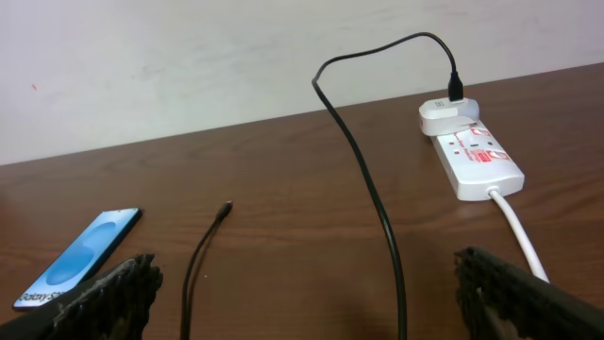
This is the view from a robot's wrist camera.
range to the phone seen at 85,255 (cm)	38
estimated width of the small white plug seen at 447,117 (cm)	5
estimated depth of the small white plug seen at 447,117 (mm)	379
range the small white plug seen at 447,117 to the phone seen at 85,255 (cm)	48
